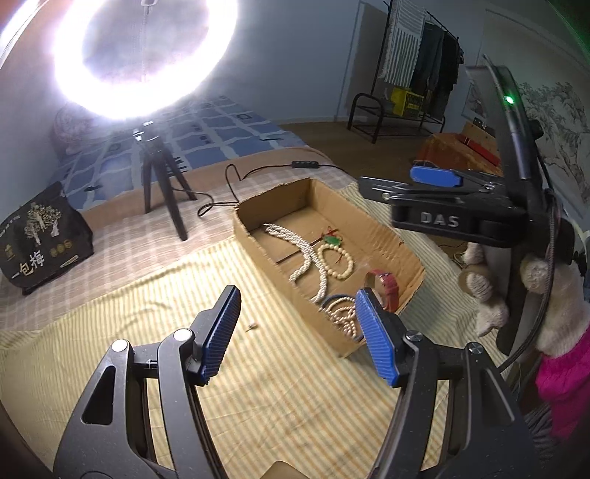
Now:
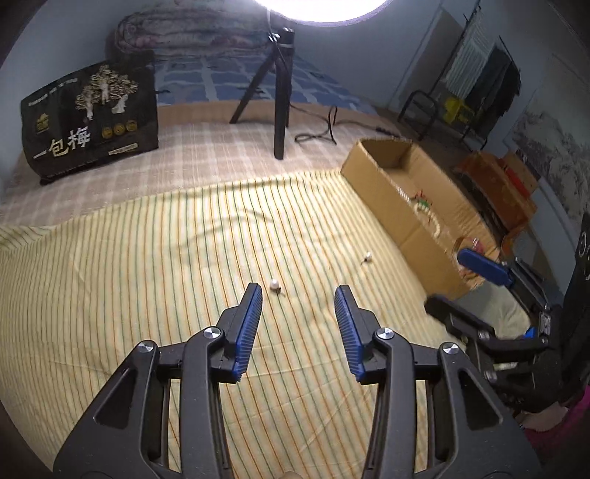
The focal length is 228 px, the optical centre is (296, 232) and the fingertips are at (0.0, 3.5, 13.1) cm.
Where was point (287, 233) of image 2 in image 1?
[182, 316]
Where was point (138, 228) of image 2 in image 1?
[88, 327]
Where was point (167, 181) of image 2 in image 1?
[101, 285]
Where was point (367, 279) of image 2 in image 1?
[253, 345]
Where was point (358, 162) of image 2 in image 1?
[238, 230]
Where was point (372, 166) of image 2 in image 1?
[244, 233]
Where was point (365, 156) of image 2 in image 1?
[238, 224]
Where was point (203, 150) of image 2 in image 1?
[123, 250]
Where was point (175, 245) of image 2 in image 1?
[110, 338]
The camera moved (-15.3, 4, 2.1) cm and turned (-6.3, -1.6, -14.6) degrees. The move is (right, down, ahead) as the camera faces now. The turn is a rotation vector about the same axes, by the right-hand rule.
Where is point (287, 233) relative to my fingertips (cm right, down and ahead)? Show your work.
Match in image 1: (182, 316)
Lens distortion: too large to triangulate
Estimated depth ≈ 25.0 cm
Right of the camera = (x − centre x) × depth ÷ focal length = (287 − 296) × 25.0 ÷ 228 = -1.0 cm
Down from the camera = (y − centre y) × depth ÷ focal length = (233 − 232) × 25.0 ÷ 228 = 0.1 cm
Offset = (right, down, depth) − fingertips = (-1.0, 0.1, 25.0) − (0.0, 3.5, 13.1) = (-1.0, -3.4, 11.9) cm
Between the fingers? no
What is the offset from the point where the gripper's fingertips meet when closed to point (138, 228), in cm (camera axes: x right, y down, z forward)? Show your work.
Match in image 1: (88, 327)
Lens distortion: too large to triangulate
Estimated depth ≈ 19.9 cm
Right of the camera ≈ -16.6 cm
Down from the camera ≈ -0.5 cm
Offset = (right, down, depth) − fingertips = (-16.6, -0.5, 19.9) − (0.0, 3.5, 13.1) = (-16.6, -4.0, 6.8) cm
Between the fingers? no
